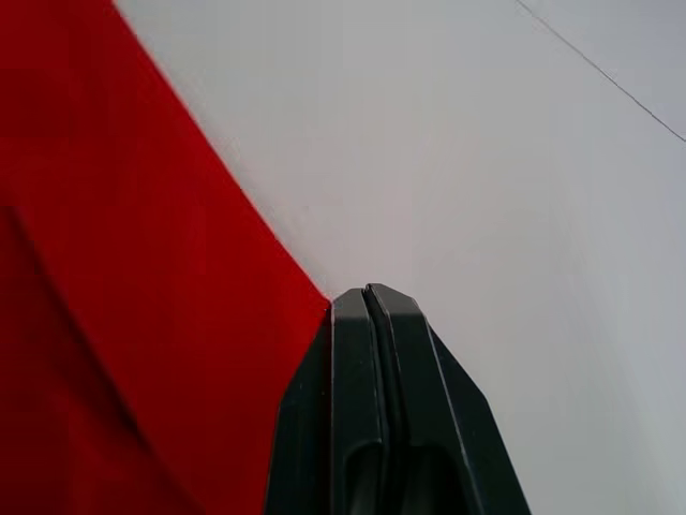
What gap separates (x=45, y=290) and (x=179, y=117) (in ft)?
0.30

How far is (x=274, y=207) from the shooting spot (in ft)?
0.58

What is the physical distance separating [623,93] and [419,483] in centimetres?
30.3

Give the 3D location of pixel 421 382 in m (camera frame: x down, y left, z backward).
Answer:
(0.019, -0.012, -0.062)

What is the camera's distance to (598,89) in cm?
26.4

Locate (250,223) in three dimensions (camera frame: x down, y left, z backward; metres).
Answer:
(-0.013, 0.037, -0.168)

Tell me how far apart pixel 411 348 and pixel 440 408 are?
0.41 inches

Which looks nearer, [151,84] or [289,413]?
[289,413]

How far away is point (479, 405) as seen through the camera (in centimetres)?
6.2

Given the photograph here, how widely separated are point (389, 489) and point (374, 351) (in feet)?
0.07

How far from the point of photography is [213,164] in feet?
0.58

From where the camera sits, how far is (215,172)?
17.7cm

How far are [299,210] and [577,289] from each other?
0.14m

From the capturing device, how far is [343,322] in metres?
0.07

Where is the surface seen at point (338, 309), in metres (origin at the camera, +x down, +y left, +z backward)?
(0.010, 0.001, -0.078)

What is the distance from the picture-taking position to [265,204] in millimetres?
178

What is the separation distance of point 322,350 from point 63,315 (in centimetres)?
10.8

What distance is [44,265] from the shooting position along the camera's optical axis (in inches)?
5.51

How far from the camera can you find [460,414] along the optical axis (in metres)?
0.06
